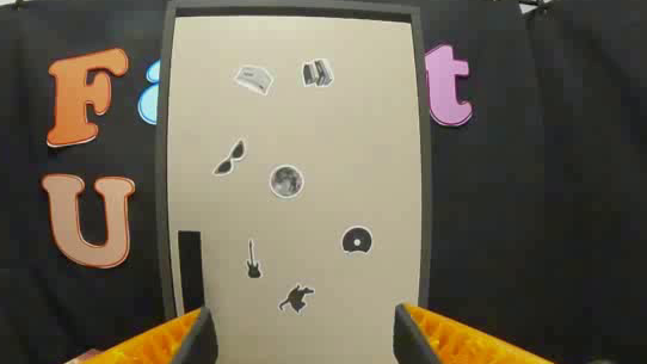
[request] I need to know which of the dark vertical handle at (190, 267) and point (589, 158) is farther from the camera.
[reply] Point (589, 158).
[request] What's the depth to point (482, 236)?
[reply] 111.0 centimeters.
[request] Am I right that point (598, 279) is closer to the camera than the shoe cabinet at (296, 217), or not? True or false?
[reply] False.
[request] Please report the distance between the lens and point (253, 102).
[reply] 51.0 centimeters.
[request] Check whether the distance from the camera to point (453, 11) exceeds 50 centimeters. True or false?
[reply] True.
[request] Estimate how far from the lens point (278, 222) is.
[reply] 52.0 centimeters.
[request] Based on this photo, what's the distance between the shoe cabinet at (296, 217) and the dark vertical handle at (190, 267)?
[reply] 16.7 centimeters.
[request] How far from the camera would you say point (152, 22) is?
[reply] 99.1 centimeters.
